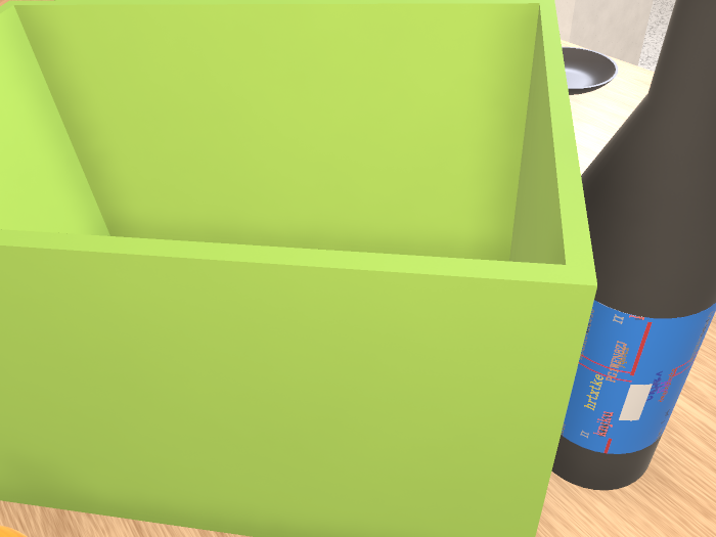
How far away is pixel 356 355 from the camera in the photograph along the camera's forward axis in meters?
0.248

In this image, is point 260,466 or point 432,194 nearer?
point 260,466

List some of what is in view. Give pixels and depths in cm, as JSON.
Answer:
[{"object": "bottle", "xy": [665, 224], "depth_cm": 25.7}]

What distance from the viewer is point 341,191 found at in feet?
1.673

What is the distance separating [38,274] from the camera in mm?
249

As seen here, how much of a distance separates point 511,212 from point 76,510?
366mm

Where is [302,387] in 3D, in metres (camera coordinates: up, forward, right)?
(-0.050, 0.269, -0.023)

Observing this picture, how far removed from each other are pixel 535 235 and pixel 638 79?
0.555m

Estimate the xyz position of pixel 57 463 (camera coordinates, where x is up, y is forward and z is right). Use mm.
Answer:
(-109, 358, -167)

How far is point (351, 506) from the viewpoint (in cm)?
33.2

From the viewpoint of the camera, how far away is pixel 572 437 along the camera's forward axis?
36.2 cm

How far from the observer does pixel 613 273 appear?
0.279m

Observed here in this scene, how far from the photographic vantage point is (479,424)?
265 millimetres

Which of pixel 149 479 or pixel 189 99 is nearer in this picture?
pixel 149 479

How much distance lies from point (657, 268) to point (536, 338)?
7.9 cm

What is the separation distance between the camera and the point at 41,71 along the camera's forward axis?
0.483 metres

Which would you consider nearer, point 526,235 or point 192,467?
point 192,467

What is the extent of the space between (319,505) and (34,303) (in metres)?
0.175
